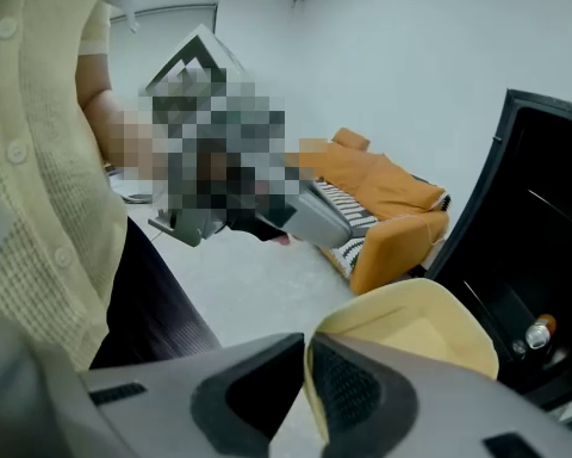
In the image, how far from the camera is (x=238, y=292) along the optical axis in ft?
3.417

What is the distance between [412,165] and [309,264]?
3.328 feet

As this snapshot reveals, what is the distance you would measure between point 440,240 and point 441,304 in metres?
1.141

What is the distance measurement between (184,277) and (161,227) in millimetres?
1179

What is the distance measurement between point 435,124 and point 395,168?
388 mm

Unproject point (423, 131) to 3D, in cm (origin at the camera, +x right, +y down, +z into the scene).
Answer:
(86.5, -65.0, 89.7)

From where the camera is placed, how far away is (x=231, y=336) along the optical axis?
0.808 meters

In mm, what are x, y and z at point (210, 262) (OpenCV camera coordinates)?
(-552, 240, 1252)

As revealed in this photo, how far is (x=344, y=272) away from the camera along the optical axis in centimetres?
86.6

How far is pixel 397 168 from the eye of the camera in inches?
40.60

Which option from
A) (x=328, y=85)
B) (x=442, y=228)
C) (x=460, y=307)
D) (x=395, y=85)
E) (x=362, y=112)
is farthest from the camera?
(x=328, y=85)

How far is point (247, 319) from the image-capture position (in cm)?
89.7

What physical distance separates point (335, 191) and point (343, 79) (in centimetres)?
112.5

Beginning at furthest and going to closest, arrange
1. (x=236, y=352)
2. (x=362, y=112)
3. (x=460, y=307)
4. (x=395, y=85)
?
(x=362, y=112), (x=395, y=85), (x=460, y=307), (x=236, y=352)

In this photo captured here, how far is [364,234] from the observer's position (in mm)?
911

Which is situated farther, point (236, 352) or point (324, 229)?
point (324, 229)

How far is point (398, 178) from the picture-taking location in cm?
98.5

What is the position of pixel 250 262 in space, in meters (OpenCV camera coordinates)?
(-0.253, 0.240, 1.259)

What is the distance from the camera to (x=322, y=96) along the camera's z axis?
1.720 metres

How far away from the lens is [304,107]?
2.009 m

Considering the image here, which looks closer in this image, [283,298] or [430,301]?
[430,301]

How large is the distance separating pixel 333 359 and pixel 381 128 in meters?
1.581

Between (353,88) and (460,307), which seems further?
(353,88)
